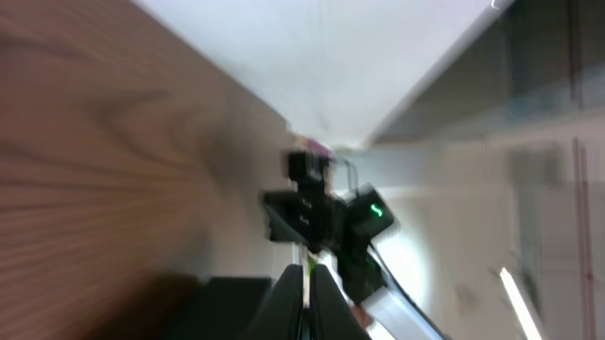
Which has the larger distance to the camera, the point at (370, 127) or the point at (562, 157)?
The point at (562, 157)
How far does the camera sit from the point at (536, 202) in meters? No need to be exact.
2.8 m
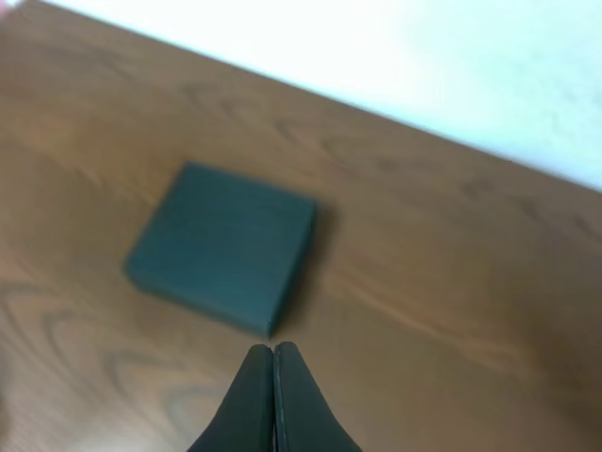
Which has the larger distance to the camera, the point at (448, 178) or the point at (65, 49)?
The point at (65, 49)
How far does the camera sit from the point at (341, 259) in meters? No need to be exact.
0.6 m
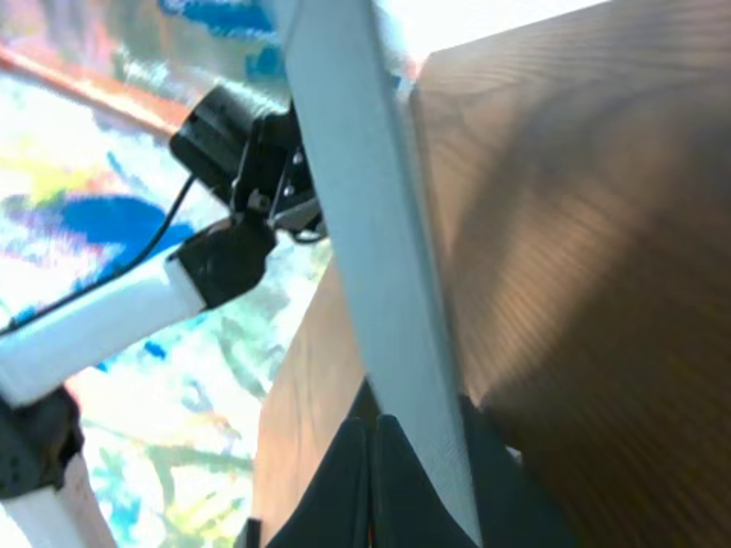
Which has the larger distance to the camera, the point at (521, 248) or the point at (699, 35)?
The point at (521, 248)
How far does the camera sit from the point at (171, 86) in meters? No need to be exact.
1.1 m
